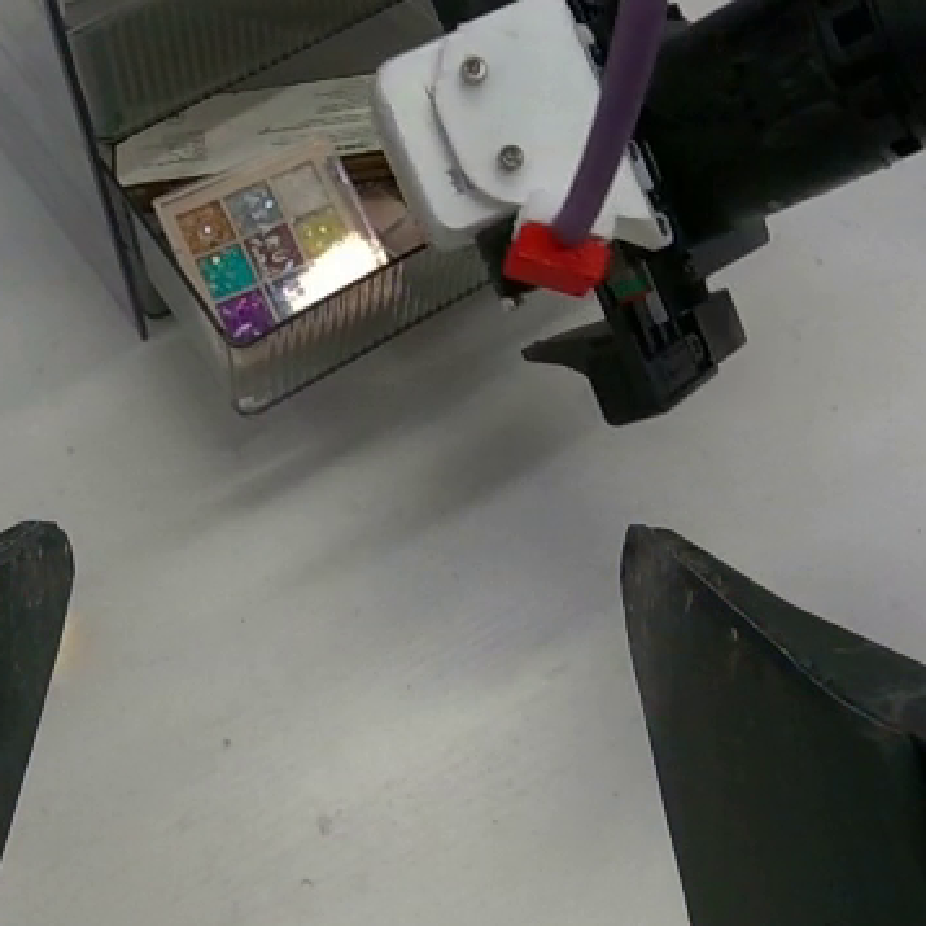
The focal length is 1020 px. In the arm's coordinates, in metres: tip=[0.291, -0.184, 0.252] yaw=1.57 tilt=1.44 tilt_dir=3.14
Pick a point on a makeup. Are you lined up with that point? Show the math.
Makeup: pixel (263, 232)
Spot straight below the gripper: (325, 844)
Gap right in the image ≈ -0.031 m
Gap up in the image ≈ 0.199 m
Image right, in the arm's axes = (cos(yaw), sin(yaw)) = (cos(1.57), sin(1.57)) = (0.001, 1.000)
Image up, in the arm's axes = (-sin(yaw), cos(yaw)) = (-1.000, 0.001)
Move = gap right · image right + gap up · image up = -0.031 · (0.001, 1.000) + 0.199 · (-1.000, 0.001) = (-0.199, -0.031) m
Target = tip + move = (0.291, -0.184) + (-0.199, -0.031) = (0.092, -0.215) m
Distance to move = √((-0.199)² + (-0.031)²) = 0.201 m
Lined up (within 0.02 m)? 0.201 ≥ 0.02, so no
